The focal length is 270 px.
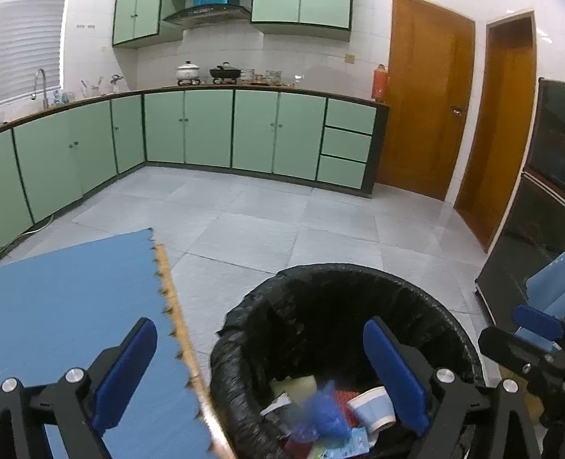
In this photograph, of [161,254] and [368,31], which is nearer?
[161,254]

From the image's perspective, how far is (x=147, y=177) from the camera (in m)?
2.160

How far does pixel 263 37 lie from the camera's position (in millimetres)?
2155

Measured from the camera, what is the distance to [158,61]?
2393mm

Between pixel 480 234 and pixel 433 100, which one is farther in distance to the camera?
pixel 433 100

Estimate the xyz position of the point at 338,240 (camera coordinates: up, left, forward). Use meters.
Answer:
(-0.059, -0.325, 1.540)

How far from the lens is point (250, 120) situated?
6.771 ft

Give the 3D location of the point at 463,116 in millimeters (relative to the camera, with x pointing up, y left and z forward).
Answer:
(1207, -1896, 2120)

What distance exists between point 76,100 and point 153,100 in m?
0.808

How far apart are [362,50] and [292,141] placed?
4.035ft

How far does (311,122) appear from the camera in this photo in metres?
1.978

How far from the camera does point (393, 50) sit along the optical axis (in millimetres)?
1996

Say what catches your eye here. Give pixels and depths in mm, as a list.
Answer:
- trash bin (242, 381): 225 mm
- crumpled blue bag (326, 414): 324 mm
- blue mat (55, 334): 234 mm
- flat colored wrapper (341, 450): 315 mm

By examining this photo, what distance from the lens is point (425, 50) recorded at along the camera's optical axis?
6.273 feet

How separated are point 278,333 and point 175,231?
4.123ft

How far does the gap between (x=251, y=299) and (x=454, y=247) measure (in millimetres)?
1880

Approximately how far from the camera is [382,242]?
1.580 m

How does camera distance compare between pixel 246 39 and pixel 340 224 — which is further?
pixel 246 39
